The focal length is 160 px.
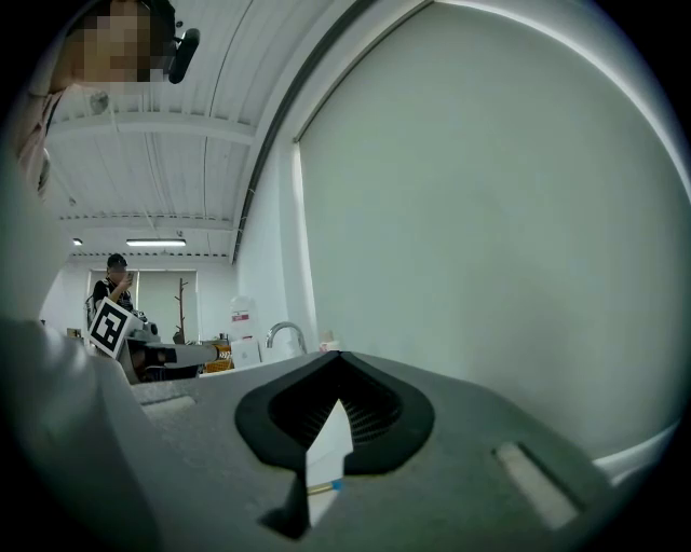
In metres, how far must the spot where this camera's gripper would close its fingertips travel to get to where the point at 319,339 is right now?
0.85

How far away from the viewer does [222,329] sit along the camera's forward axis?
10.989 ft

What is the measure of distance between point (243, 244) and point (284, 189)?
1.95 m

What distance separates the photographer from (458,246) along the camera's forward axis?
368 millimetres

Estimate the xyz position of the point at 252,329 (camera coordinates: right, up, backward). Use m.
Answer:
(-0.994, -0.589, -1.569)

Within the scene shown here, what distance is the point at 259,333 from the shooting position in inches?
58.21

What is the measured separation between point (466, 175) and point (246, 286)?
241.9cm

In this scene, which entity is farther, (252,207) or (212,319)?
(212,319)

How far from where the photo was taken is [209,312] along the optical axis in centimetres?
329.6

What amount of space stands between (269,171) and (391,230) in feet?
4.48

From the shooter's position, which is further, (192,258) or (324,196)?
(192,258)

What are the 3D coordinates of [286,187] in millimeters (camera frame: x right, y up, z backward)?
(-406, 616, -1027)

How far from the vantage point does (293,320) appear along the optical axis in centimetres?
83.2

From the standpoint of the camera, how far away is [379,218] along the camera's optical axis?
56.4cm

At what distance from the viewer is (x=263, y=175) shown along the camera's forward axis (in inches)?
56.69

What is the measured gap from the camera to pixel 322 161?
876 millimetres

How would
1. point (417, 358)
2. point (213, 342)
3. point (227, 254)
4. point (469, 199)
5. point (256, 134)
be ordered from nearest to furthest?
point (469, 199)
point (417, 358)
point (256, 134)
point (213, 342)
point (227, 254)

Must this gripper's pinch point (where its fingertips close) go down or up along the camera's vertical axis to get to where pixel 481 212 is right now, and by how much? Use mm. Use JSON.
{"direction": "up", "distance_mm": 206}

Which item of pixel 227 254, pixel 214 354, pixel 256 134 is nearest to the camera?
pixel 214 354

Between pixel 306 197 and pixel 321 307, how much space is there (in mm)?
725

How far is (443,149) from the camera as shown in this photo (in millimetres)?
371

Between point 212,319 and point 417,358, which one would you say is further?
point 212,319

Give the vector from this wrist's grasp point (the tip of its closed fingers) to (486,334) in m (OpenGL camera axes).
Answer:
(0.350, -0.092, -0.201)

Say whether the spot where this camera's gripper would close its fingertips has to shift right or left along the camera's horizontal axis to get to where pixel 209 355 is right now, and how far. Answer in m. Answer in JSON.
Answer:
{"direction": "left", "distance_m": 0.184}

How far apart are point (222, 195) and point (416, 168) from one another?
263.9 centimetres

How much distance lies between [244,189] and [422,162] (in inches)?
84.22

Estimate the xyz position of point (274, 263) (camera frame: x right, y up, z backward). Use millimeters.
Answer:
(-444, 71, -990)
